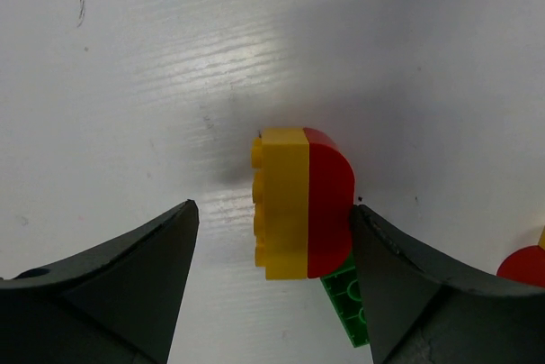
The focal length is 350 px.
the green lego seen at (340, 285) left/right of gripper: right
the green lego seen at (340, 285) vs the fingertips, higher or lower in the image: lower
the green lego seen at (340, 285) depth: 175 millimeters
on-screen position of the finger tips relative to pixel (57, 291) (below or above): above
